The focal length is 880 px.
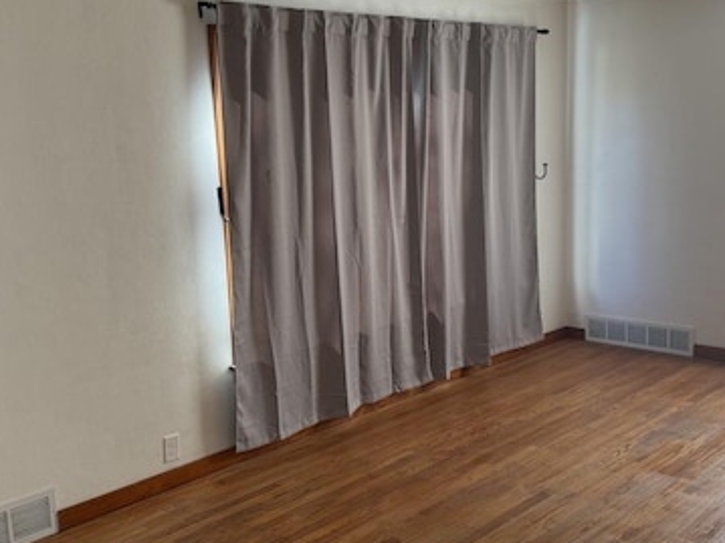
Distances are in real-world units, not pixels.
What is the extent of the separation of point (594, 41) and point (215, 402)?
12.1 feet

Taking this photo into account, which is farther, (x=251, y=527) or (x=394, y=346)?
(x=394, y=346)

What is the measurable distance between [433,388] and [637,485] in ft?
5.61

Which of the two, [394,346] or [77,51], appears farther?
[394,346]

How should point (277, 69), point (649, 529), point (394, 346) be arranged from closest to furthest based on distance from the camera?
point (649, 529) < point (277, 69) < point (394, 346)

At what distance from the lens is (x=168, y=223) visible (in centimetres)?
400

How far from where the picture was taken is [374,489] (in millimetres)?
3941

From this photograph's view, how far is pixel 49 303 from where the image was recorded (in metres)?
3.61

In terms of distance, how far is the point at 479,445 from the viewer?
4408mm

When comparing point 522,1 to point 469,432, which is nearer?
point 469,432

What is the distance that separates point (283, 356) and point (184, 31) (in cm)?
162

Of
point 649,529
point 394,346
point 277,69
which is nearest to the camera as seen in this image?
point 649,529

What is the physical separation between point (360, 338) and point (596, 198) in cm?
234

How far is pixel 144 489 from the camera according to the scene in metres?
3.97

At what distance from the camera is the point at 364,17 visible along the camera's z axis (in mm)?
4666

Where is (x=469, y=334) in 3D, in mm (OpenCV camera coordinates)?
(675, 395, 5542)

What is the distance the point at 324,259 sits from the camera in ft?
15.0

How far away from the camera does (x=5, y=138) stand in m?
3.44

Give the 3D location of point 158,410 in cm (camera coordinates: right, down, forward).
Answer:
(-93, 63, 401)

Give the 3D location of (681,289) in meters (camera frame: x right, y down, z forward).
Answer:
(2.13, 0.12, 5.86)

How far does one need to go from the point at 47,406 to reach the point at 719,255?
13.7 ft

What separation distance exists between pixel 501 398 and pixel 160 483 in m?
2.07

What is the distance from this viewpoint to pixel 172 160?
399 cm
